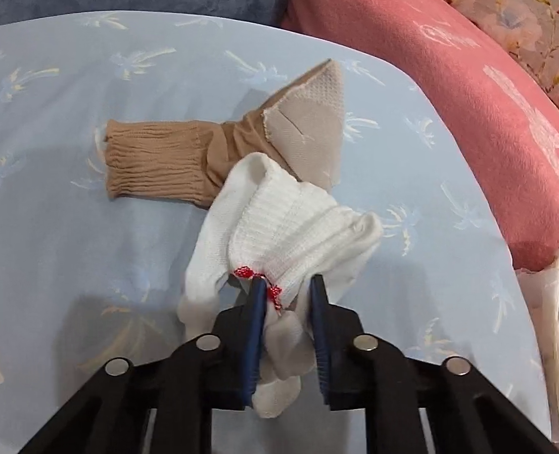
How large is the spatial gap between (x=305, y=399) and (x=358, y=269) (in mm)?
64

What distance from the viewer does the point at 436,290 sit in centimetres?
17.2

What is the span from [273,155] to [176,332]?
0.308 feet

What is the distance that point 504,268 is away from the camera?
209 millimetres

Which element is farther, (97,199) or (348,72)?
(348,72)

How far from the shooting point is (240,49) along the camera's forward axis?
21.8 centimetres

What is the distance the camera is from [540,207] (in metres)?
0.289

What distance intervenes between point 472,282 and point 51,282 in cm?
25.3

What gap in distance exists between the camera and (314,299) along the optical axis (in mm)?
106

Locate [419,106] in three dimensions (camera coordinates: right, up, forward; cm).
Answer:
(14.8, 12.7, 28.0)

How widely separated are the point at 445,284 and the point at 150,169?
0.617 ft

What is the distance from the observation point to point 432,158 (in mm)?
239

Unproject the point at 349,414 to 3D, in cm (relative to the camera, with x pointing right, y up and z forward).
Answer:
(3.2, -8.9, 12.1)

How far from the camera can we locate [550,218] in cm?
28.2

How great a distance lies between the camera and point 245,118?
15.0 cm

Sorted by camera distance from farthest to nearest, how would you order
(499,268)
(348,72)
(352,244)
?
(348,72) > (499,268) > (352,244)

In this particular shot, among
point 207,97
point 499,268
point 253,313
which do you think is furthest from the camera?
point 499,268

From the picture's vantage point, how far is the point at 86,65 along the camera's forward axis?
0.528 ft

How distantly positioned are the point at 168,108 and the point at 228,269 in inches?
4.29

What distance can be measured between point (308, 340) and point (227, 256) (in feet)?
0.152

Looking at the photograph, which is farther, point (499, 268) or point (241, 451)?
point (499, 268)

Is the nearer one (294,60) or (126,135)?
(126,135)

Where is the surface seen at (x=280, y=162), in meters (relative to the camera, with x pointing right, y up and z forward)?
(0.000, 0.031, 0.147)
